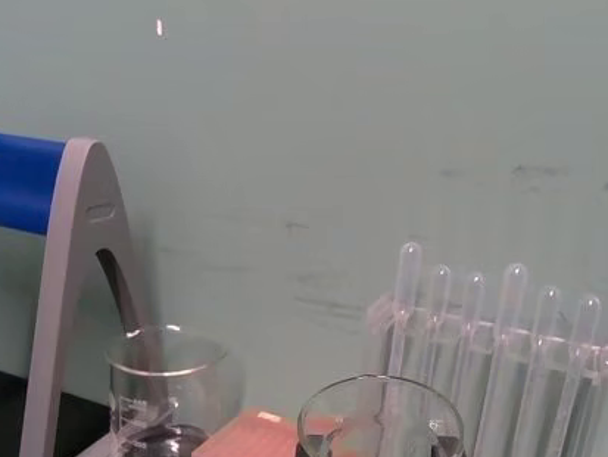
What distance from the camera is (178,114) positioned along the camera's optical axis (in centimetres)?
49.6

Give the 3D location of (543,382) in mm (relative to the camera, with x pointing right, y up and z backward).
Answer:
(171, -109, -392)

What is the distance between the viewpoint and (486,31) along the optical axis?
381 mm

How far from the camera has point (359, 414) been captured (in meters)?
0.162

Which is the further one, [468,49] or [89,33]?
[89,33]

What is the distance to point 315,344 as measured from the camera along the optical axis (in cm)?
47.9

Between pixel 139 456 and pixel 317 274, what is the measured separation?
0.195m

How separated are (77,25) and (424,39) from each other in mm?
303

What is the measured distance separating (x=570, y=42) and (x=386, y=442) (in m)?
0.303

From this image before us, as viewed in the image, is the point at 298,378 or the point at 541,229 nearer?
the point at 541,229

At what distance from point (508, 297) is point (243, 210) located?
8.73 inches

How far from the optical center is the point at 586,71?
0.358 meters

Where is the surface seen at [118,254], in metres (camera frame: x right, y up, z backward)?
(-0.144, -0.021, -0.465)

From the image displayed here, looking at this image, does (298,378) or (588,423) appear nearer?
(588,423)

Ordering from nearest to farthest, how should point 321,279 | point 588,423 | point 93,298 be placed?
point 588,423 → point 321,279 → point 93,298

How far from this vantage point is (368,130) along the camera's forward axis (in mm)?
427

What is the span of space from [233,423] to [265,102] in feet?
0.853

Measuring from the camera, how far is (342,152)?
43.9 cm

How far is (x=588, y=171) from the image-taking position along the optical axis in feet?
1.204

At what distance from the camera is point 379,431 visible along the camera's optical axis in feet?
0.532

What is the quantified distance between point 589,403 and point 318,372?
213 mm

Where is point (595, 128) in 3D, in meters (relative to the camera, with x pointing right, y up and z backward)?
(0.187, 0.064, -0.362)

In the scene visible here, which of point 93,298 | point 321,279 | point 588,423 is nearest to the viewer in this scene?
point 588,423
